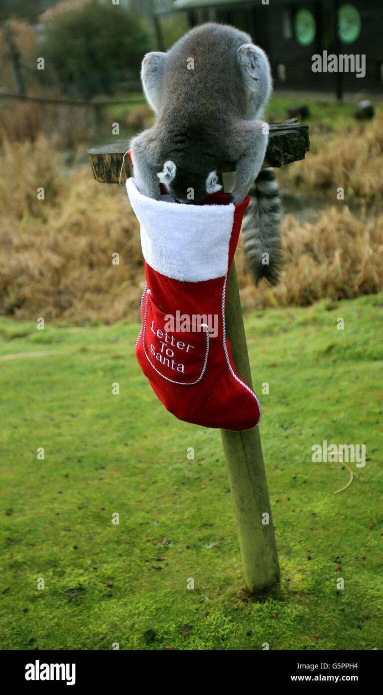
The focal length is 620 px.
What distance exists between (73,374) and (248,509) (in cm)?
282

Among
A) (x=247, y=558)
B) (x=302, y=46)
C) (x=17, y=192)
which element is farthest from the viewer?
(x=302, y=46)

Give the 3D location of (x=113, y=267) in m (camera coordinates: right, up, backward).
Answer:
(-0.95, 0.97, -7.54)

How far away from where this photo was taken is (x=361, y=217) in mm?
7031

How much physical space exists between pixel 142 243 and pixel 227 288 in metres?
0.35

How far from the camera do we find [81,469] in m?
3.56

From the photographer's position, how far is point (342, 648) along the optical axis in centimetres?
232

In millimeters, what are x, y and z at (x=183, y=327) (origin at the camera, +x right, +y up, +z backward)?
(-29, 69, -2102)

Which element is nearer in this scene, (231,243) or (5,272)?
(231,243)

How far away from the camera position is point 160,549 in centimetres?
287

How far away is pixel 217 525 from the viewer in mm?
2992

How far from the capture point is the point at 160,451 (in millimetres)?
3689

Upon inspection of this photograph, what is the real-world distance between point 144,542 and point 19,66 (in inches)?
594

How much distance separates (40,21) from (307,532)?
62.5 feet

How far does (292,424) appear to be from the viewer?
378cm

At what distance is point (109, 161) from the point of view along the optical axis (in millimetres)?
2480

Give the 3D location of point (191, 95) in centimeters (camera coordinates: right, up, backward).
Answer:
(0, 94, -231)

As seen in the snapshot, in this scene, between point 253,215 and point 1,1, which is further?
point 1,1

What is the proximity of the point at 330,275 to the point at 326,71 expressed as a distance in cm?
1000

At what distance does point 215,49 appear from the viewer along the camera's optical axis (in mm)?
2451

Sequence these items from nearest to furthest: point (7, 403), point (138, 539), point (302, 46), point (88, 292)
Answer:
point (138, 539) < point (7, 403) < point (88, 292) < point (302, 46)

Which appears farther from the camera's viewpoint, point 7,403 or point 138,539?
point 7,403

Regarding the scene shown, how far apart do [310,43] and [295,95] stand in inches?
44.6
